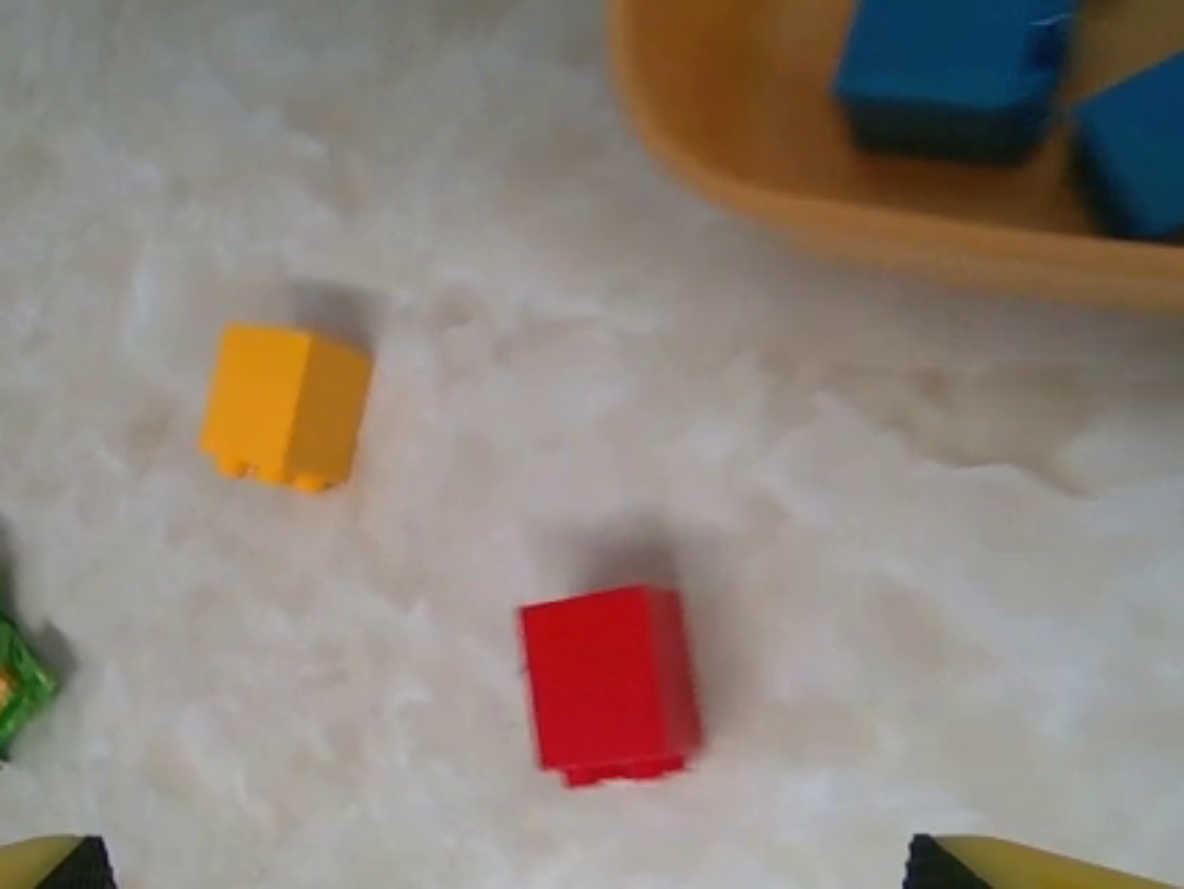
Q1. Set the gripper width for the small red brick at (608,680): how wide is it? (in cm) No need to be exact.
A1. 4

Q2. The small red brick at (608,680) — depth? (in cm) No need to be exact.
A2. 24

